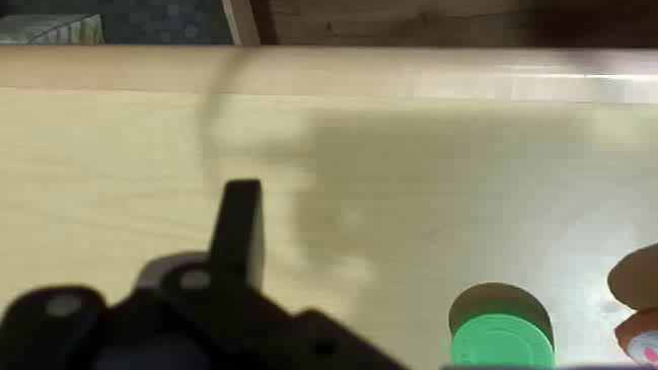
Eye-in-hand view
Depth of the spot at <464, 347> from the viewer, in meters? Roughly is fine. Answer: about 0.53 m
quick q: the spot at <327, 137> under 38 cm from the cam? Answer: no
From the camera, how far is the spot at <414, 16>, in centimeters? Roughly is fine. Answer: about 127 cm
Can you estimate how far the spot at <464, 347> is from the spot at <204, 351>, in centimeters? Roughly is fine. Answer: about 44 cm
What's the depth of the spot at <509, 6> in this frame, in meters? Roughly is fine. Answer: about 1.23 m
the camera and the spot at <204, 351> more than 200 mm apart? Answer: no
